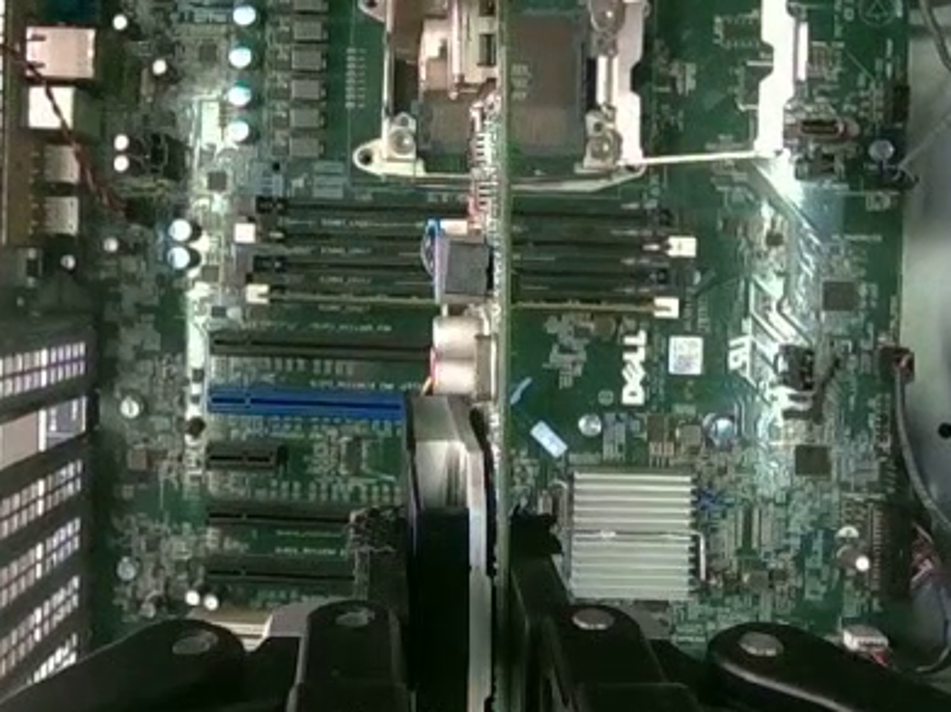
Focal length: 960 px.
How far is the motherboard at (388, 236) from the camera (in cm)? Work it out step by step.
Real span ≈ 29.9 cm
Edge pixels: (44, 235), (897, 238)
Apparent span = √((897 − 44)² + (238 − 235)²) = 853 px
Distance = focal length × real span / apparent span = 960 × 29.9 / 853 = 33.7 cm
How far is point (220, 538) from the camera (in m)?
0.343
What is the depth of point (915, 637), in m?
0.331
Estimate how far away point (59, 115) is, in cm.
31.5
